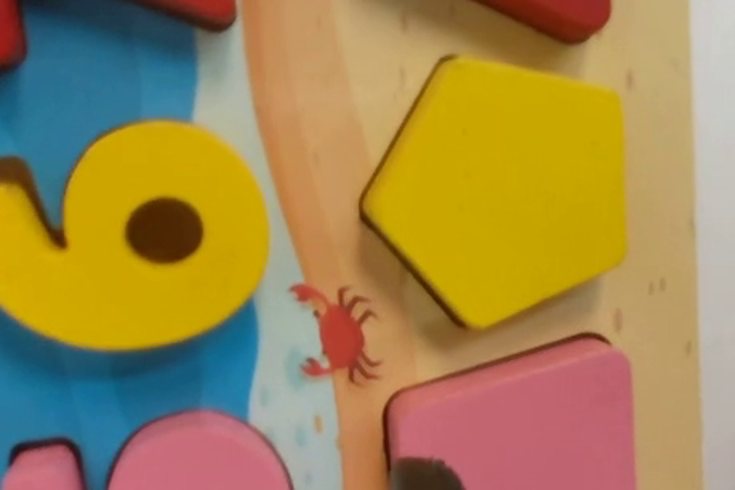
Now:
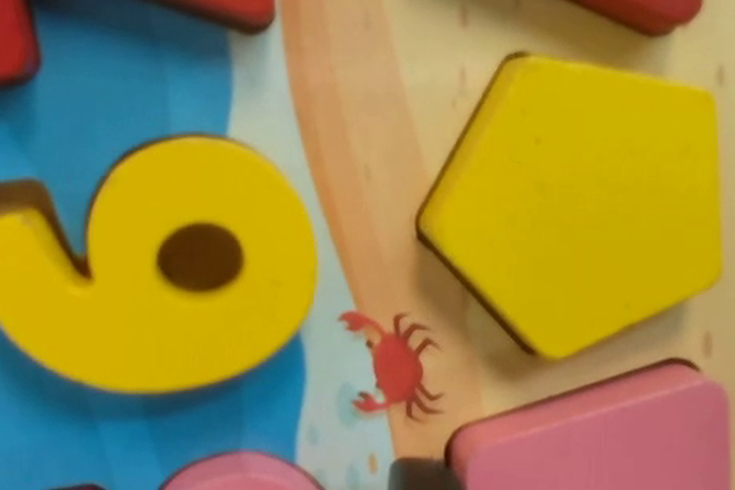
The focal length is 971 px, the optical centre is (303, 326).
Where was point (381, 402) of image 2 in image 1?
[327, 368]
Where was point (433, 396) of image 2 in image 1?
[373, 363]
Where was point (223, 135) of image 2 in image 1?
[188, 120]
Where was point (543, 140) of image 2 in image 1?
[471, 132]
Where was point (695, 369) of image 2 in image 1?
[606, 342]
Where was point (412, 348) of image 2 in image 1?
[354, 318]
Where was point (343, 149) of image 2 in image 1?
[295, 138]
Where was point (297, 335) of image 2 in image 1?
[250, 302]
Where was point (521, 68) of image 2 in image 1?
[450, 68]
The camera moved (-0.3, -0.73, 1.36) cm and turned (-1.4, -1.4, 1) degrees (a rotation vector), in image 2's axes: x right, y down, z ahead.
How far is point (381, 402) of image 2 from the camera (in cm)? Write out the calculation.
Same point in image 1: (327, 368)
Lens distortion: small
With the camera's turn undone = (327, 368) rotated by (1.4, 1.4, -1) degrees = (351, 344)
Parallax in y = 344 − 402 = -58 px
Pixels from centre = 344 − 326 = 18 px
Depth = (focal length × move down − pixels from centre × move ahead) / parallax = (971 × (-0.73) − 18 × 1.36) / (-58) = (-708.83 − 24.48) / (-58) = -733.31 / (-58) = 12.6 cm
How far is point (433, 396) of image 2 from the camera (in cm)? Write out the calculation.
Same point in image 1: (373, 363)
Lens distortion: small
With the camera's turn undone = (373, 363) rotated by (1.4, 1.4, -1) degrees = (397, 338)
Parallax in y = 338 − 396 = -58 px
Pixels from centre = 338 − 326 = 12 px
Depth = (focal length × move down − pixels from centre × move ahead) / parallax = (971 × (-0.73) − 12 × 1.36) / (-58) = (-708.83 − 16.32) / (-58) = -725.15 / (-58) = 12.5 cm
